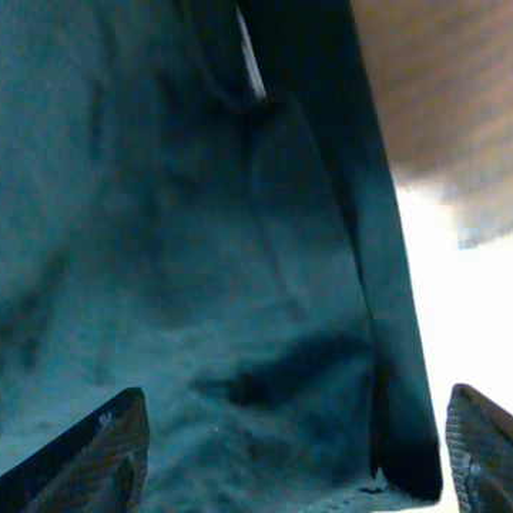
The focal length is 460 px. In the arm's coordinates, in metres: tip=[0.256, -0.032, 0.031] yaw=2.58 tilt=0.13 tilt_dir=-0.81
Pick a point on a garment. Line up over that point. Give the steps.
Garment: at (121, 230)
Where the gripper would land: (313, 317)
Gap right in the picture ≈ -0.058 m
Gap up in the picture ≈ 0.023 m
Picture right, in the arm's axes = (cos(yaw), sin(yaw)) = (cos(2.58), sin(2.58)) = (-0.846, 0.533)
Picture up, in the arm's axes = (-sin(yaw), cos(yaw)) = (-0.533, -0.846)
Move = gap right * picture right + gap up * picture up = -0.058 * (-0.846, 0.533) + 0.023 * (-0.533, -0.846) = (0.037, -0.050) m
Target = tip + move = (0.256, -0.032) + (0.037, -0.050) = (0.293, -0.082) m
Length of the move = sqrt(0.037^2 + (-0.050)^2) = 0.062 m
Already lined up (within 0.02 m)? 0.062 >= 0.02, so no
